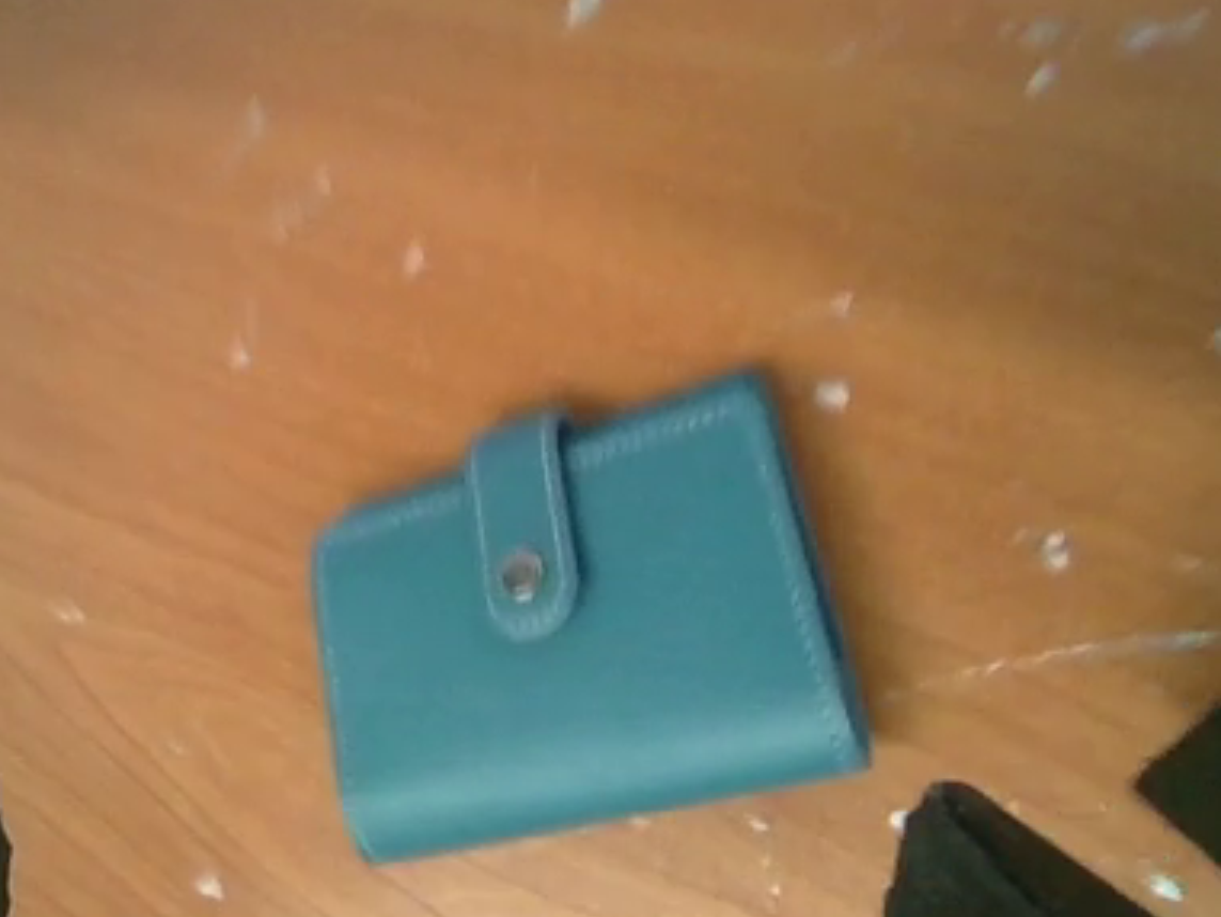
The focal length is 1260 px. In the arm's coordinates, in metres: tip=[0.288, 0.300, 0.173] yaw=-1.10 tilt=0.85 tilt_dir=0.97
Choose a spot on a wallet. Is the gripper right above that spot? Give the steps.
Wallet: pixel (578, 633)
Where the gripper would land: (859, 753)
Error right in the picture: about -0.049 m
Error up in the picture: about 0.022 m
Picture right, in the arm's axes = (cos(yaw), sin(yaw)) = (cos(-1.10), sin(-1.10)) = (0.454, -0.891)
Picture up, in the arm's axes = (-sin(yaw), cos(yaw)) = (0.891, 0.454)
Move = error right * picture right + error up * picture up = -0.049 * (0.454, -0.891) + 0.022 * (0.891, 0.454) = (-0.003, 0.054) m
Goal = tip + move = (0.288, 0.300) + (-0.003, 0.054) = (0.285, 0.354) m
Length of the move = sqrt((-0.003)^2 + 0.054^2) = 0.054 m
Lined up (within 0.02 m)? 0.054 >= 0.02, so no
